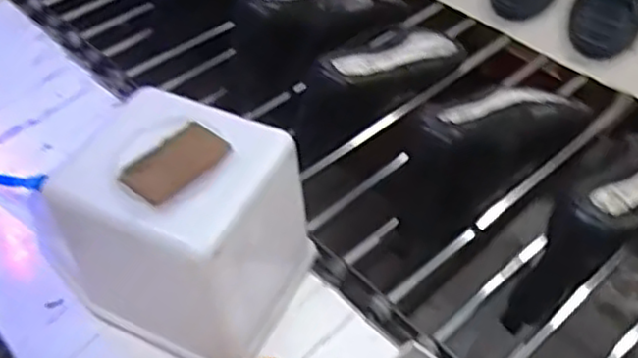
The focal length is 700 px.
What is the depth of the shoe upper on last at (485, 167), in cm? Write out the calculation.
Endpoints: (392, 249), (574, 99)
Actual size: about 24.4 cm
Apparent size = sqrt((574 - 392)^2 + (249 - 99)^2) = 236 px
Depth = focal length * actual size / apparent size = 700 * 24.4 / 236 = 72.4 cm
